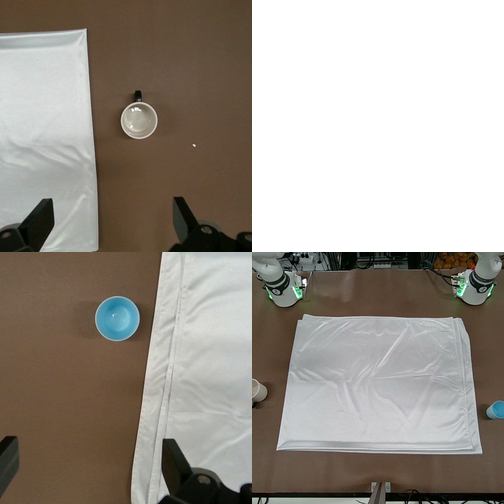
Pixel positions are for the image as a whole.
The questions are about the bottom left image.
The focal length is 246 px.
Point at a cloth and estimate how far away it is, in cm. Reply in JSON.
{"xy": [237, 367], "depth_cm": 50.5}
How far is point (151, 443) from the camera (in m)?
0.539
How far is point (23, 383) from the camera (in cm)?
53.5
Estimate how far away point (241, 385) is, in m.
0.510
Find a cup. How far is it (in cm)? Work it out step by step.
Pixel: (117, 318)
Endpoints: (117, 296), (117, 341)
Size in pixels = 341 - 296 = 45 px
Actual size: about 8.6 cm
Depth = focal length * actual size / size in pixels = 246 * 8.6 / 45 = 47.0 cm
